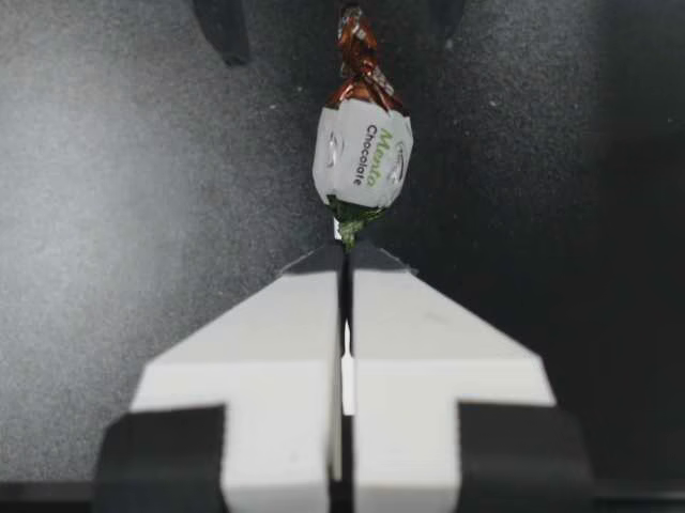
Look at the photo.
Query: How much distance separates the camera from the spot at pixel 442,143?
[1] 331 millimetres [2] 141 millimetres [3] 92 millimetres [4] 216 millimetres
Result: 1
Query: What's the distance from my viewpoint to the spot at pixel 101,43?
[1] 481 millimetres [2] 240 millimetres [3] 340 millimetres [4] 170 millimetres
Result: 3
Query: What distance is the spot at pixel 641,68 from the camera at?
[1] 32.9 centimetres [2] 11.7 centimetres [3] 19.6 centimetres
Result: 1
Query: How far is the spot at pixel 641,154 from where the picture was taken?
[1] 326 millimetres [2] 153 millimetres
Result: 1
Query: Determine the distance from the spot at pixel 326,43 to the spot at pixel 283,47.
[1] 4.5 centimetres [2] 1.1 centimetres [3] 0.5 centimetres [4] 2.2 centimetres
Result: 4
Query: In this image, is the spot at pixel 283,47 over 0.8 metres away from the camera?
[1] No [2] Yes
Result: 1
